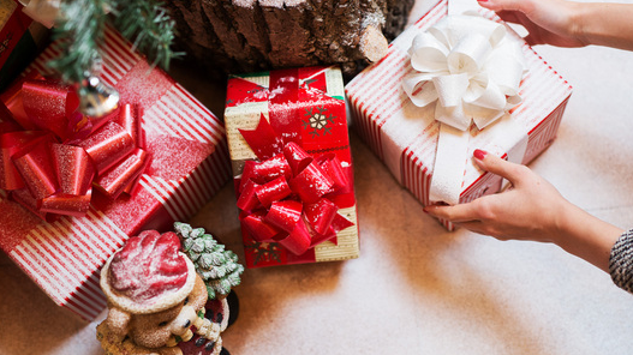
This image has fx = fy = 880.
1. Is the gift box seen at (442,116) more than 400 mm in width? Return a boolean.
false
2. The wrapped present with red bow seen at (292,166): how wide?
It's about 112 mm across.
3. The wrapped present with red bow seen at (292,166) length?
Looks like 187 mm.
